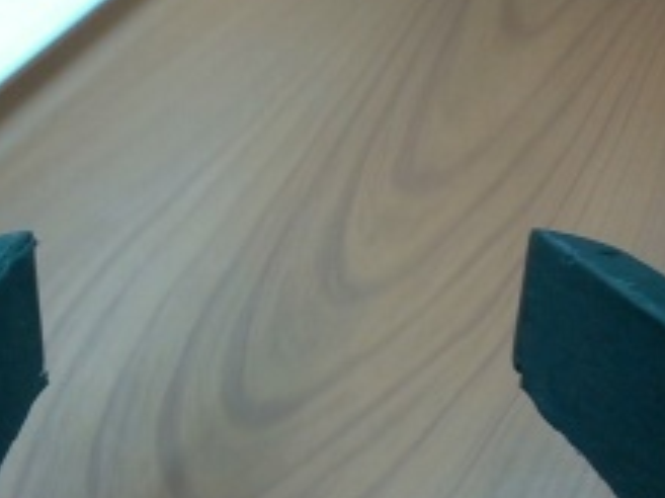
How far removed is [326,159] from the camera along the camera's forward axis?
8.80 inches

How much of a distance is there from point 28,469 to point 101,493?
0.019m

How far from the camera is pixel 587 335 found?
0.090 meters

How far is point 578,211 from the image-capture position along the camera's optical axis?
23.6 cm

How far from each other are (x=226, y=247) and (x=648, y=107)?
175 mm

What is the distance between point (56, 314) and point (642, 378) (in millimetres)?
144

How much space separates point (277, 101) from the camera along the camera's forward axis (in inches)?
9.08

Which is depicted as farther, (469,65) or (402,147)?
(469,65)

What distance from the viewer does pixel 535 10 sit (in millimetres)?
283

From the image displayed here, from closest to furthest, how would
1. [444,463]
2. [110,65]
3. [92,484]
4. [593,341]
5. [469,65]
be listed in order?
[593,341]
[92,484]
[444,463]
[110,65]
[469,65]

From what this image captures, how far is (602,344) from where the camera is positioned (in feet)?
0.287

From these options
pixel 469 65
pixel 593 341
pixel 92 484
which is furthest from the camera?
pixel 469 65

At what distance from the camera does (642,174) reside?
251 millimetres

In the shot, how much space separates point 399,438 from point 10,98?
0.159 metres

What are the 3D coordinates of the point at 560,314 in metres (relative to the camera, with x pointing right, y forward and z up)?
(0.030, 0.096, -0.009)

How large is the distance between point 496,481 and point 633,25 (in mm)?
203

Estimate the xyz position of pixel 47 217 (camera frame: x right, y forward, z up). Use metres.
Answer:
(-0.086, 0.189, 0.010)

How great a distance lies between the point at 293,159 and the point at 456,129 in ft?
0.204

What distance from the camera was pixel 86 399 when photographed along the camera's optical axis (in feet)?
0.544

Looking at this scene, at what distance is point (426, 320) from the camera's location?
202 millimetres

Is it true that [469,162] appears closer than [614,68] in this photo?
Yes

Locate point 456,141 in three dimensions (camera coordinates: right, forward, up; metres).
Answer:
(0.043, 0.240, 0.038)

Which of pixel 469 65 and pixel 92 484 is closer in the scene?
pixel 92 484
